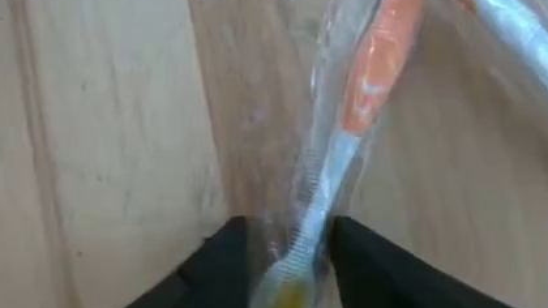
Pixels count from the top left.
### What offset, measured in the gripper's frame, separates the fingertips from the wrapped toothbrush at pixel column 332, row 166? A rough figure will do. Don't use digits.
right by one centimetre, then up by two centimetres, then back by zero centimetres

